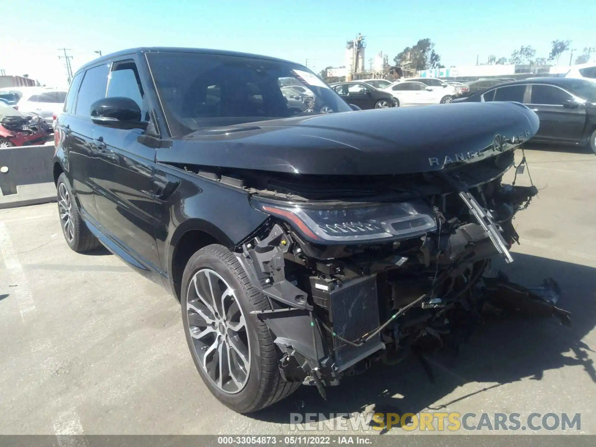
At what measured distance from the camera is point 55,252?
528 cm

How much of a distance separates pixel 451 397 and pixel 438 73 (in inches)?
2538

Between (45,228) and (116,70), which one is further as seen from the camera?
(45,228)

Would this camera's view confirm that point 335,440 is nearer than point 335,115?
Yes

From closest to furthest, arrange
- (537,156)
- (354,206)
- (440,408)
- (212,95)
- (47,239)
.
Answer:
1. (354,206)
2. (440,408)
3. (212,95)
4. (47,239)
5. (537,156)

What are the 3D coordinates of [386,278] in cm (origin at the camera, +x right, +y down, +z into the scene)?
(41, 25, 206)

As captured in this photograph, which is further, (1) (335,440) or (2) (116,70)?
(2) (116,70)

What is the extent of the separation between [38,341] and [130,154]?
5.22ft

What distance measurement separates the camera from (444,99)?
22156 millimetres

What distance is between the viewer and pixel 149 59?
3.18 meters

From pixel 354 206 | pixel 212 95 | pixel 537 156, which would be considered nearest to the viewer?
pixel 354 206

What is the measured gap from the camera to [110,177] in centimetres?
343

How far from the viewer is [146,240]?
3096 mm

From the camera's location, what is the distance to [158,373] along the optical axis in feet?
9.47

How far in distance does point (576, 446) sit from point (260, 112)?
2.80 metres

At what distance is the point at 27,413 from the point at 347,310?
2018 mm

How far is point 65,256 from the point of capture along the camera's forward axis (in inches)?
201

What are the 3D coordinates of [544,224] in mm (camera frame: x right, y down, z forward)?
(2916, 13, 5277)

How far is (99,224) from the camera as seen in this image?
409cm

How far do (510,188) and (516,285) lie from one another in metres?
0.69

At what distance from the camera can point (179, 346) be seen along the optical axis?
3.17 meters

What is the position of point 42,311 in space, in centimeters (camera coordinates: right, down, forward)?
(-218, 75, 382)

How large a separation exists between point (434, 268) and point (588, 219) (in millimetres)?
4328
